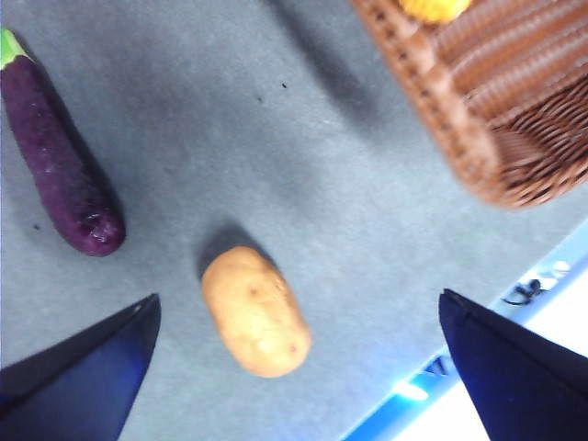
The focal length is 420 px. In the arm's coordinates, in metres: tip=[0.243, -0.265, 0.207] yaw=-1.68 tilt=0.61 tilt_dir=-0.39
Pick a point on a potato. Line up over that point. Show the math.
Potato: at (256, 311)
Spot straight below the gripper: (261, 311)
Error right in the picture ≈ -0.002 m
Error up in the picture ≈ 0.000 m
Picture right, in the arm's axes = (cos(yaw), sin(yaw)) = (cos(-1.68), sin(-1.68)) = (-0.109, -0.994)
Picture up, in the arm's axes = (-sin(yaw), cos(yaw)) = (0.994, -0.109)
Move = error right × picture right + error up × picture up = -0.002 × (-0.109, -0.994) + 0.000 × (0.994, -0.109) = (0.000, 0.002) m
Target = tip + move = (0.243, -0.265) + (0.000, 0.002) = (0.243, -0.263) m
Distance to move = √(0.000² + 0.002²) = 0.002 m
Lined up already (within 0.02 m)? 0.002 < 0.02, so yes
